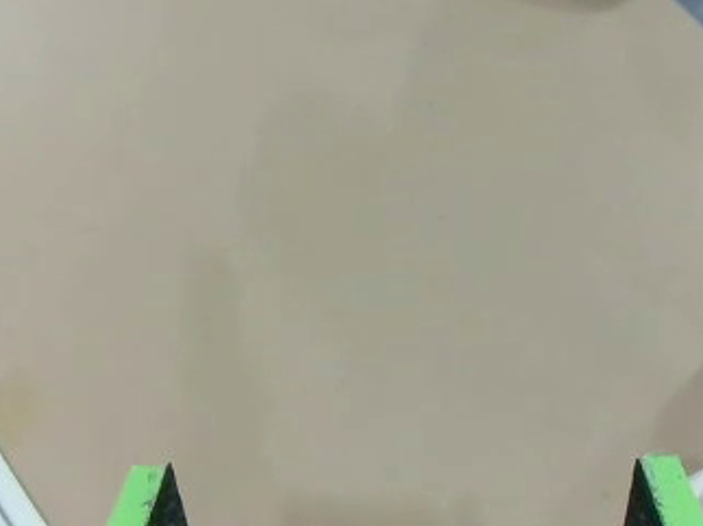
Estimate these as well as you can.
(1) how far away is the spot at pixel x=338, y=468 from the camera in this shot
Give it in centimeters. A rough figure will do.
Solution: about 46 cm
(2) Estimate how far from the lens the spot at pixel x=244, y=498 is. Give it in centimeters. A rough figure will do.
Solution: about 46 cm
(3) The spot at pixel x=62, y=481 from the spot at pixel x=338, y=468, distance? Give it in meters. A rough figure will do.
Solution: about 0.17 m
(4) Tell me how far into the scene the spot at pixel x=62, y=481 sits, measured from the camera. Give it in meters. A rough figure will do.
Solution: about 0.46 m
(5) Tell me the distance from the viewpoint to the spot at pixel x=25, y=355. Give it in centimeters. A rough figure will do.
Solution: about 48 cm
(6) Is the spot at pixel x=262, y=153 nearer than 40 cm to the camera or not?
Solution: no
